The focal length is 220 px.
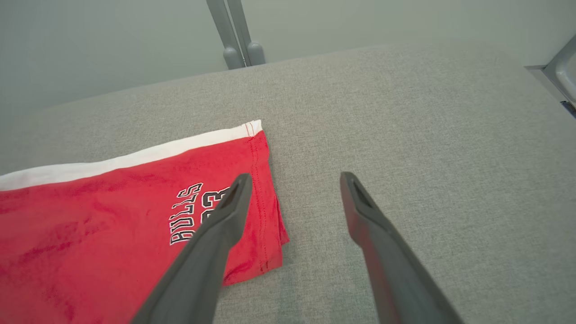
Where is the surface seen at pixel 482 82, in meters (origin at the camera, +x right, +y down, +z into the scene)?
(0.258, -0.104, 0.284)

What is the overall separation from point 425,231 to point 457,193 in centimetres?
5.3

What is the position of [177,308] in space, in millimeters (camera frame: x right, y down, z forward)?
(-28, 37, 54)

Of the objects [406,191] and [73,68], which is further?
[73,68]

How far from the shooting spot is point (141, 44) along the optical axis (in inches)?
21.66

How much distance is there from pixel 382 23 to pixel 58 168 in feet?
2.34

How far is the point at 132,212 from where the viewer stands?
0.21 meters

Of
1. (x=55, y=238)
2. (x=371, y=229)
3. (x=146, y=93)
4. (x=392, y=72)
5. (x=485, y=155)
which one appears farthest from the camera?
(x=146, y=93)

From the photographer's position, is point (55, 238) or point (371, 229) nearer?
point (371, 229)

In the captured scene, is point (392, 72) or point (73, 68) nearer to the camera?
point (392, 72)

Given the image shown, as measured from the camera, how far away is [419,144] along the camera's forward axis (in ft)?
0.78

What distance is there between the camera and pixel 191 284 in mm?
60

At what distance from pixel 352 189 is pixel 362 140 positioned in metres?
0.17

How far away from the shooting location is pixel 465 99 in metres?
0.27

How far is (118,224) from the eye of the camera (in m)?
0.20

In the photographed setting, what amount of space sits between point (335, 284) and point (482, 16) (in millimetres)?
811

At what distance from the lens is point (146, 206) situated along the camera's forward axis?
0.21m

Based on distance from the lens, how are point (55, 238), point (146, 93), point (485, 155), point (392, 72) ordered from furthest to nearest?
1. point (146, 93)
2. point (392, 72)
3. point (485, 155)
4. point (55, 238)

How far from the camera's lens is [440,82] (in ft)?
0.95

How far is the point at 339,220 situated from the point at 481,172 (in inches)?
6.09

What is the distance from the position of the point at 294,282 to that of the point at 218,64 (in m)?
0.62

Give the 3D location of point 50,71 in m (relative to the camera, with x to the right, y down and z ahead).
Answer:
(-0.644, -0.245, 0.566)

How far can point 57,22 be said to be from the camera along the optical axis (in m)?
0.47
